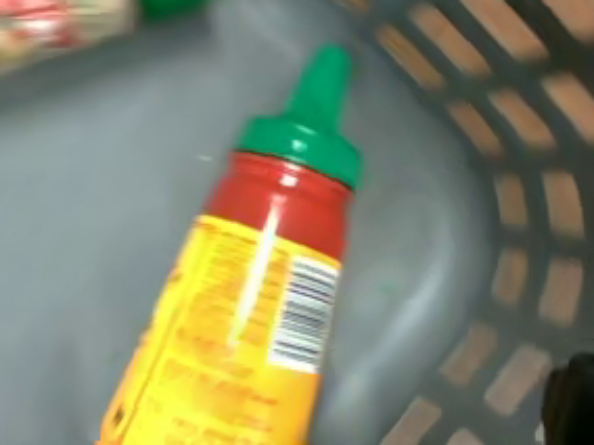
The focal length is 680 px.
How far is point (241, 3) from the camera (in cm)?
21.6
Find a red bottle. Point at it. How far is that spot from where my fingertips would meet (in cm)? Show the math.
Where the fingertips would meet: at (228, 390), depth: about 9.5 cm
Red bottle: at (231, 347), depth: about 17.4 cm
Forward = object depth - fingertip depth = 17.4 - 9.5 = 7.9 cm
Right of the fingertips: about 0.0 cm
Down from the fingertips: about 1.7 cm
Straight-line distance = sqrt(forward^2 + right^2 + down^2) = sqrt(7.9^2 + 0.0^2 + 1.7^2) = 8.1 cm
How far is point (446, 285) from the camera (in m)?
0.229
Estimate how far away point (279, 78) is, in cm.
22.0
